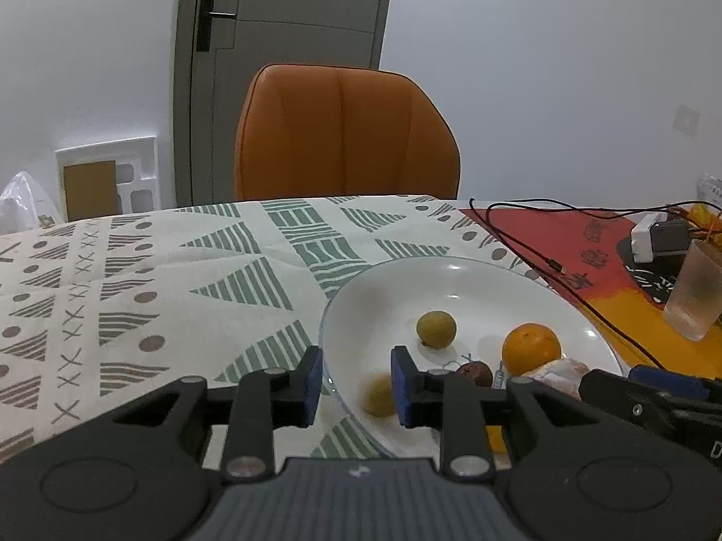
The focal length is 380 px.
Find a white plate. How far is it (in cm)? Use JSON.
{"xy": [372, 316], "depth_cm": 25.6}
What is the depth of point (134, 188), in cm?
135.9
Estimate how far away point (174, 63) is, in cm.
120.8
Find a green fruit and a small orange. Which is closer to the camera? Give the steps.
Green fruit: pixel (435, 326), depth ≈ 25.1 cm
Small orange: pixel (532, 344), depth ≈ 22.5 cm
Comparison: 22.5 < 25.1
Closer: small orange
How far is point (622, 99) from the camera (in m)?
0.63
